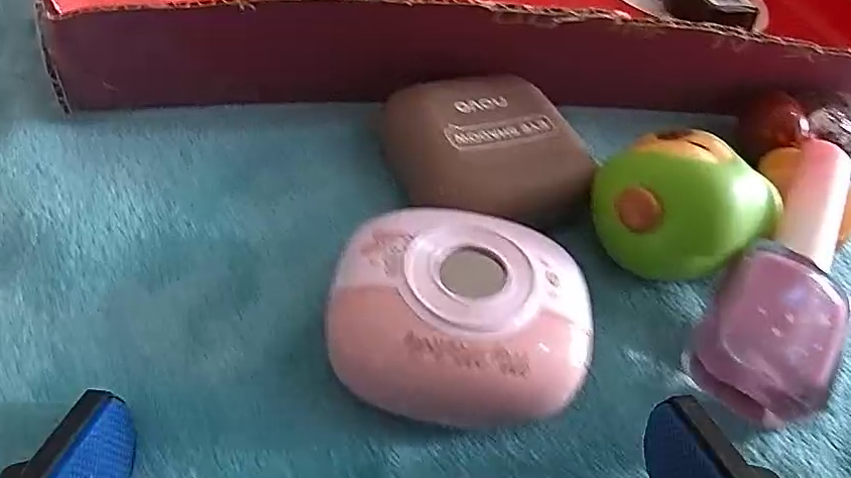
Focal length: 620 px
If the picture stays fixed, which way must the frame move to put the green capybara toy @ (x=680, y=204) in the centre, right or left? right
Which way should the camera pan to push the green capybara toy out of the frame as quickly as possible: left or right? left
